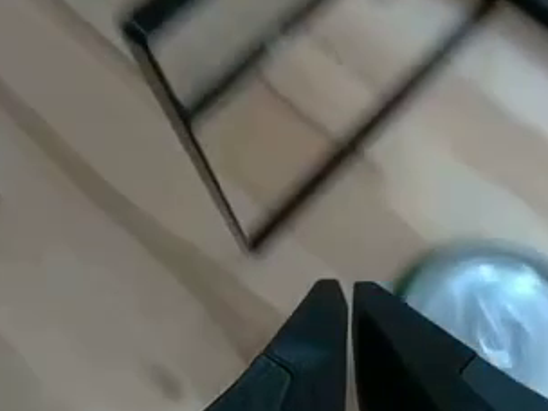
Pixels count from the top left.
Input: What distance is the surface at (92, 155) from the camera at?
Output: 31.8 centimetres
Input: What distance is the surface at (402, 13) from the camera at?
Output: 33.0 centimetres
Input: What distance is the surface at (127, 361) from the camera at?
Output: 28.2 centimetres
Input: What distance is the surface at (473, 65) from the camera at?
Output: 31.5 centimetres
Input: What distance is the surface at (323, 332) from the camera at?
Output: 8.0 centimetres
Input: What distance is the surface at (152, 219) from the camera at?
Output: 30.4 centimetres
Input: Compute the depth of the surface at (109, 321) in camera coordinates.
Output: 28.9 centimetres
